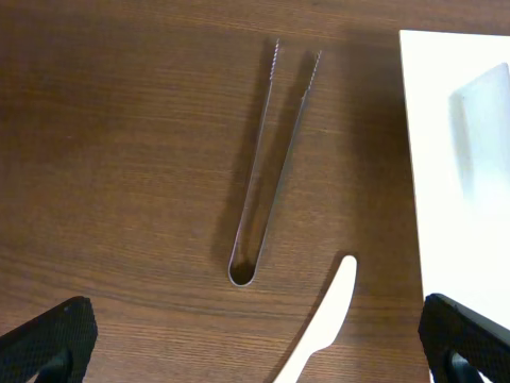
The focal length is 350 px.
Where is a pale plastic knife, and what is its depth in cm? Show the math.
Position in the image: (321, 331)
Edge pixels: (312, 318), (337, 333)
Size in the image = √((337 - 312)² + (333 - 318)²) = 29 px
Actual size ≈ 2.2 cm
Depth = focal length · actual size / size in the image = 350 · 2.2 / 29 = 26.6 cm
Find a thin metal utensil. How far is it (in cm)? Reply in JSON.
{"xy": [241, 278], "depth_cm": 28.2}
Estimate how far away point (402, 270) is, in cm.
28.8
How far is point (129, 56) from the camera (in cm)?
33.2
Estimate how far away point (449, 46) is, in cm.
28.7
